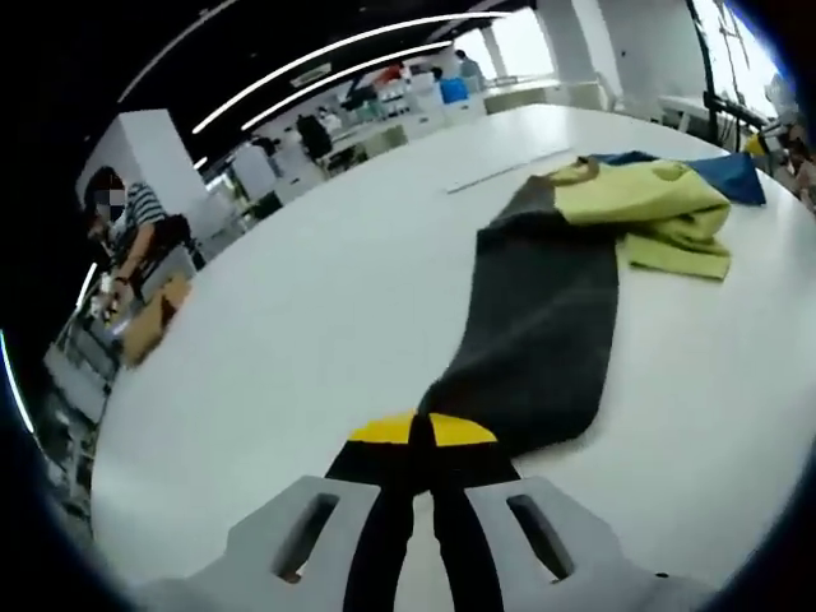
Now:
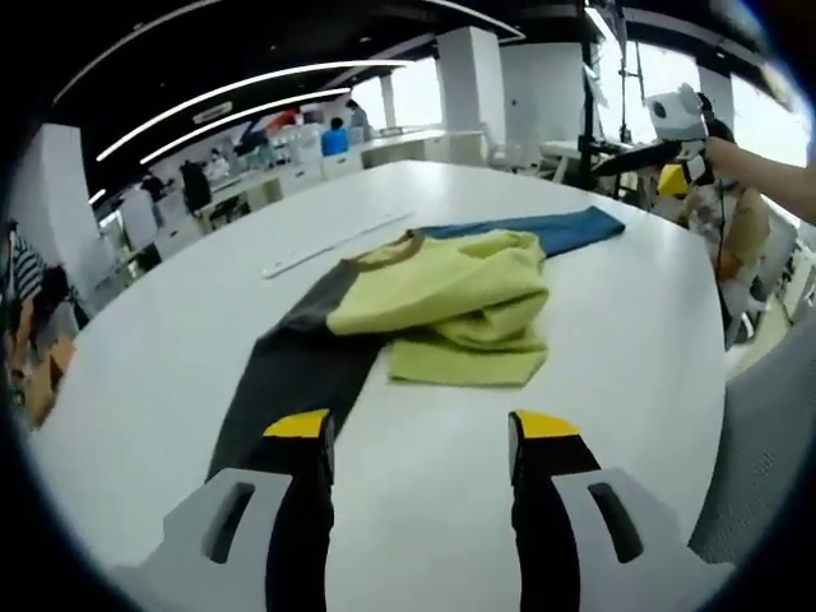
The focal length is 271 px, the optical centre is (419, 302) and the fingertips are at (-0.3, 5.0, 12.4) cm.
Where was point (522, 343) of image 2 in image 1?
[713, 247]
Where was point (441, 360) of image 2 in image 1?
[665, 252]
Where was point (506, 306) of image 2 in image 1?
[706, 212]
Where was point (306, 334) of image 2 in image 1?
[535, 228]
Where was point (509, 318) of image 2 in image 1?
[710, 221]
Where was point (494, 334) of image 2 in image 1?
[701, 233]
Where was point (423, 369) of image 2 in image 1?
[654, 258]
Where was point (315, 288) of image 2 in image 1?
[517, 197]
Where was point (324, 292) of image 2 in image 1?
[529, 200]
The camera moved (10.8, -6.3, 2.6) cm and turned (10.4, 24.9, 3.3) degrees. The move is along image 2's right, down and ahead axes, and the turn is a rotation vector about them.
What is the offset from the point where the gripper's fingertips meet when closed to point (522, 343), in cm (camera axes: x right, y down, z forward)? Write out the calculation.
Match in image 1: (713, 247)
Lens distortion: too large to triangulate
Estimated depth ≈ 22.1 cm
Right of the camera ≈ 8.9 cm
Down from the camera ≈ 3.6 cm
Offset = (right, down, depth) − fingertips = (8.9, 3.6, 22.1) − (-0.3, 5.0, 12.4) = (9.2, -1.4, 9.7) cm
Between the fingers? no
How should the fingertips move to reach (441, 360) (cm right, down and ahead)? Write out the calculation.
Match in image 1: (665, 252)
Lens distortion: too large to triangulate
Estimated depth ≈ 22.0 cm
Right of the camera = (x − centre x) × depth ÷ focal length = (441 − 419) × 22.0 ÷ 271 = 1.8 cm
Down from the camera = (y − centre y) × depth ÷ focal length = (360 − 302) × 22.0 ÷ 271 = 4.7 cm
Offset = (right, down, depth) − fingertips = (1.8, 4.7, 22.0) − (-0.3, 5.0, 12.4) = (2.1, -0.3, 9.6) cm
Between the fingers? no
